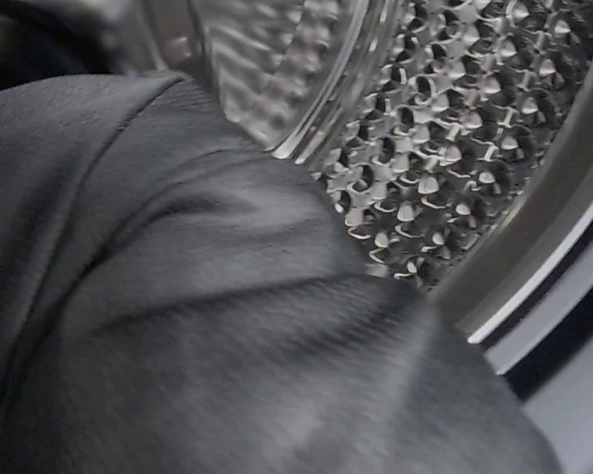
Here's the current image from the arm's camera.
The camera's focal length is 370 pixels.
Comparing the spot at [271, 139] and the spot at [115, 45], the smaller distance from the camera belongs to the spot at [115, 45].
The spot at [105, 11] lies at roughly 168 millimeters from the camera.
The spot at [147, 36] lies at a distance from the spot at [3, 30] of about 80 millimeters.
